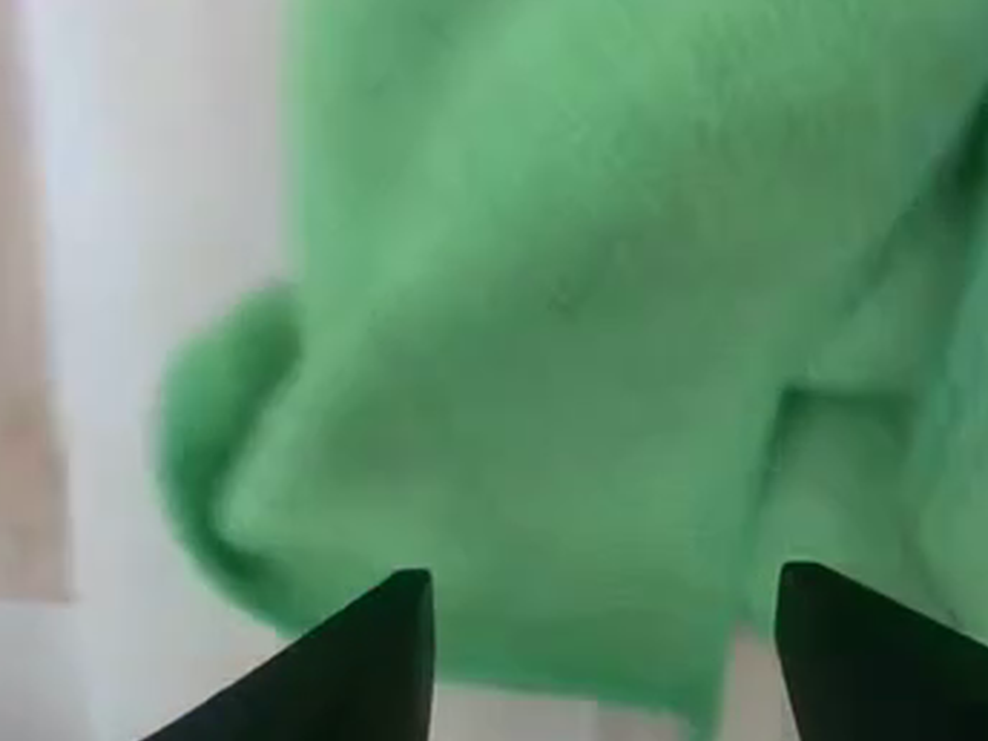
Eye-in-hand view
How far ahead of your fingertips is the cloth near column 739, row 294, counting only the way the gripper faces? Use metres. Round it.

0.02

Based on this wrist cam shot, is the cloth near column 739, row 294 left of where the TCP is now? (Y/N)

N

